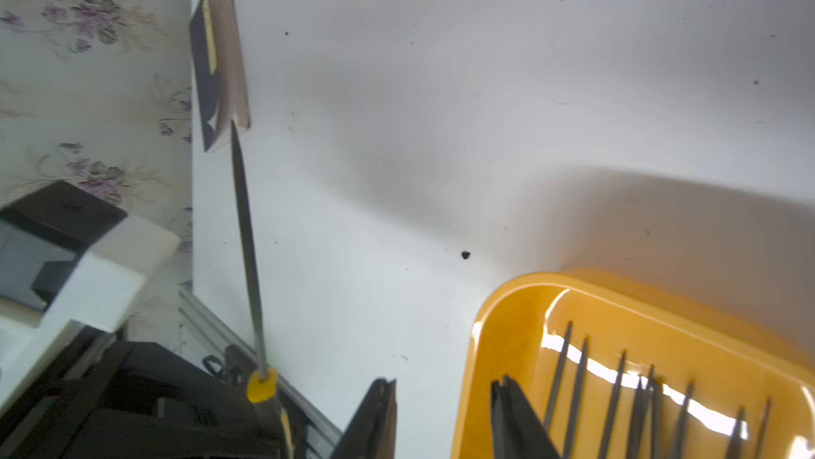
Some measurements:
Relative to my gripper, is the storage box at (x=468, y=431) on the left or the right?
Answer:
Right, as far as I can tell.
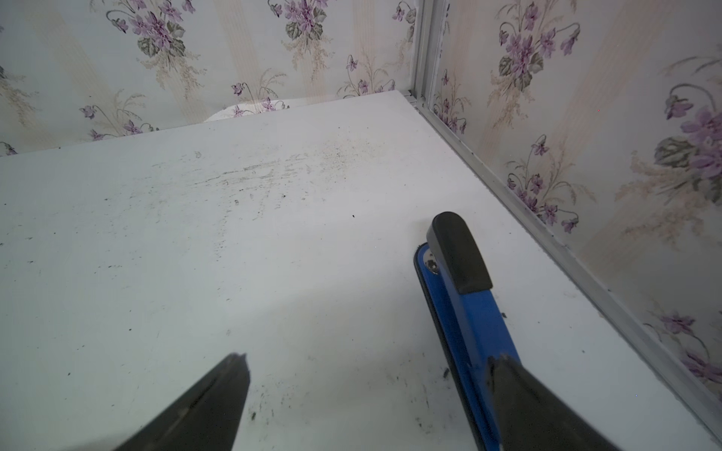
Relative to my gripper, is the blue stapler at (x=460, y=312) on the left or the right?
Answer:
Right, as far as I can tell.
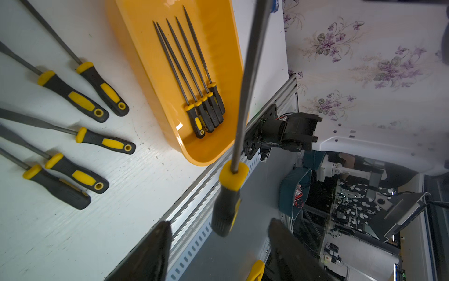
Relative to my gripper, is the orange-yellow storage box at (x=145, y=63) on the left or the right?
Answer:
Left, as far as I can tell.
